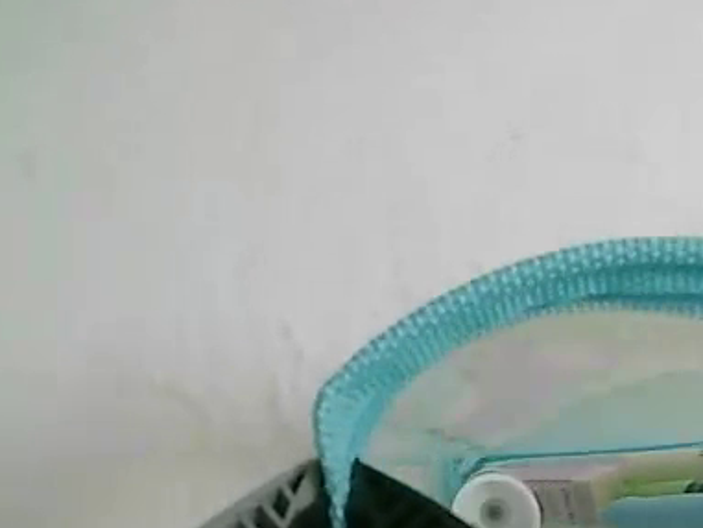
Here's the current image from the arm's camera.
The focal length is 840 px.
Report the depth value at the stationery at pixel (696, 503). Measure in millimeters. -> ~224 millimeters
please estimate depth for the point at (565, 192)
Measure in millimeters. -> ~335 millimeters
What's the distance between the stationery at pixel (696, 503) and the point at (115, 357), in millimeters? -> ~217 millimeters
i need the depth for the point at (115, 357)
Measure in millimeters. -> ~331 millimeters
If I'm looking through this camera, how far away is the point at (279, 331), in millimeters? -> ~327 millimeters
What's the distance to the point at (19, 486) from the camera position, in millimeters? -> ~318 millimeters
